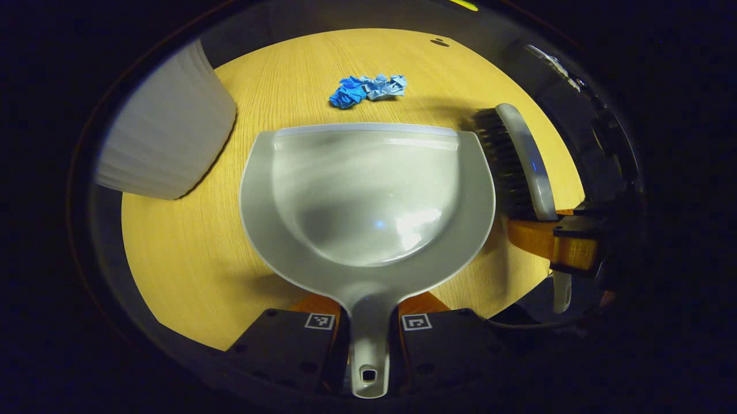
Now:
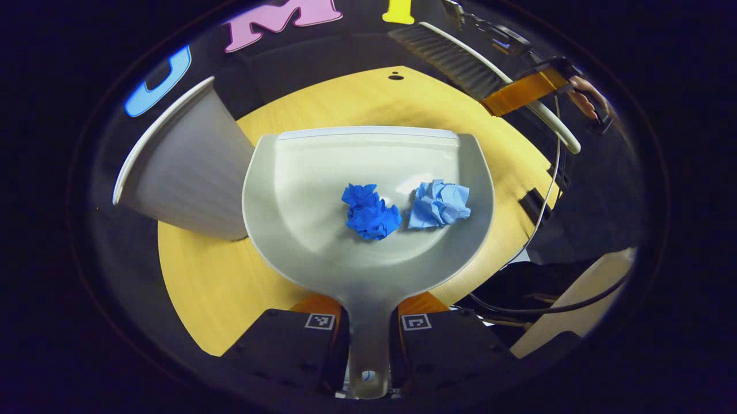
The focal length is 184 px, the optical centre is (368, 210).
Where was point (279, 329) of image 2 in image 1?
on the gripper
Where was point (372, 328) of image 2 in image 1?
on the gripper
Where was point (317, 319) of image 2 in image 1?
on the gripper
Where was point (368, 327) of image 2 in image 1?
on the gripper
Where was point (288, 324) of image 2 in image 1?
on the gripper
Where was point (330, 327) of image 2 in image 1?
on the gripper
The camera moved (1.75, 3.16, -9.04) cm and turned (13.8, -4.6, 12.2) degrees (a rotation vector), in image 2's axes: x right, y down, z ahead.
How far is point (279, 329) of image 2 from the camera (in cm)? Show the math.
Same point in image 1: it moves with the camera, so can't triangulate
Depth by eye ≈ 5.8 cm
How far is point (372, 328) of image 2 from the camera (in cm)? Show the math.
Same point in image 1: it moves with the camera, so can't triangulate
Depth by eye ≈ 8.7 cm
